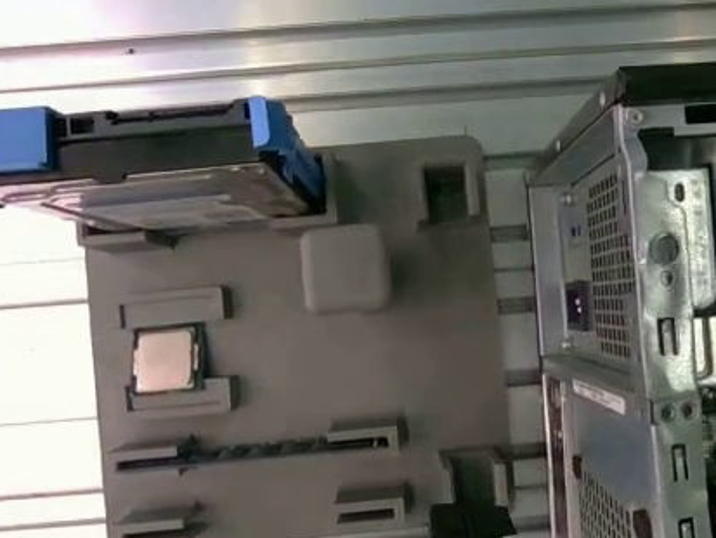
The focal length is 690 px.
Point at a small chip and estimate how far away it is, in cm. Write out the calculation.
Location: (169, 351)
Edges: (133, 362), (197, 357)
Size in the image = √((197 - 133)² + (362 - 357)²) = 64 px
Physical size ≈ 3.3 cm
Depth = focal length · physical size / size in the image = 690 · 3.3 / 64 = 35.6 cm
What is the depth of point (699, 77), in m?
0.212
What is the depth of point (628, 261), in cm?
21.8
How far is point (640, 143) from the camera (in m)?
0.213
